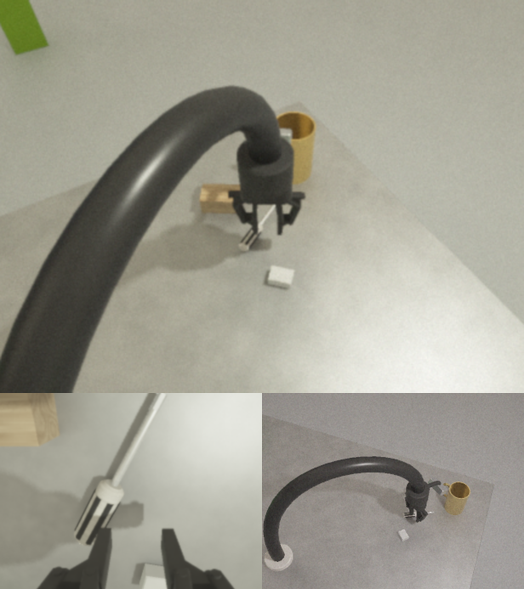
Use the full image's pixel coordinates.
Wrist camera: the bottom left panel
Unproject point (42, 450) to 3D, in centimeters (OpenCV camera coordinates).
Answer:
(-6.0, -2.7, 14.2)

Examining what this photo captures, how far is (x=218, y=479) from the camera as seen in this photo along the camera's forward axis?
148 millimetres

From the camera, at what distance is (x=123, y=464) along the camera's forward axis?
13.2cm

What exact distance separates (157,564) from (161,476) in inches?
3.27

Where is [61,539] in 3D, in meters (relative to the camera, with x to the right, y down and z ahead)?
(-0.057, 0.040, 0.173)

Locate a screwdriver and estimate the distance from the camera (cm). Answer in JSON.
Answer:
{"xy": [110, 489], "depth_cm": 13.5}

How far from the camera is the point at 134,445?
0.13 meters

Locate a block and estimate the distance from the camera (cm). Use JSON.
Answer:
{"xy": [153, 583], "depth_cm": 17.0}

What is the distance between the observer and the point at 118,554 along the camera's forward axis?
0.18 m

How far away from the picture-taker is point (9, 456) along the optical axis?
144mm

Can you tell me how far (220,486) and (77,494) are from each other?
0.10 metres

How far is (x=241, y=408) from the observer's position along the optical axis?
128mm

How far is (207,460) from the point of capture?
0.467ft

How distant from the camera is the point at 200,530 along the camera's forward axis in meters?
0.17
